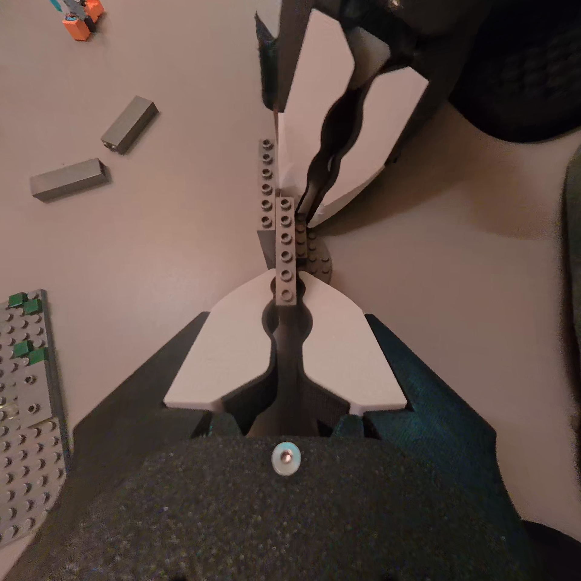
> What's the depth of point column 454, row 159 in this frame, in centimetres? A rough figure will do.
19 cm
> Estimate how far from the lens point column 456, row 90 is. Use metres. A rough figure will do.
0.19 m
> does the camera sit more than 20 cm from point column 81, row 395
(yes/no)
no
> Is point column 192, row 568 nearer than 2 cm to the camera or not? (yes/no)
no
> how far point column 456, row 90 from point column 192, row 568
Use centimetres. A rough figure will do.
29 cm
